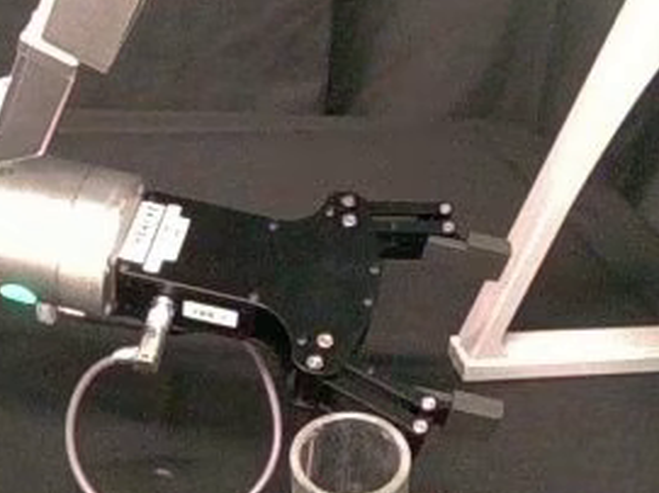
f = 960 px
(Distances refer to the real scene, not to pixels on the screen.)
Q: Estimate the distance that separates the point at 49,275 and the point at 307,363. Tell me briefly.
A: About 100 mm.
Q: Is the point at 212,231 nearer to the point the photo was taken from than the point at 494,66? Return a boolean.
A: true
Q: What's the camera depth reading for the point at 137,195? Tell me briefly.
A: Looks like 366 mm.
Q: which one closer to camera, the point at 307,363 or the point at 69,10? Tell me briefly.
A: The point at 69,10 is nearer.
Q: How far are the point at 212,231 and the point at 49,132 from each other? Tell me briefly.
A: Somewhere around 82 mm.
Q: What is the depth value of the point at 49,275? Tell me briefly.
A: Looks like 348 mm.
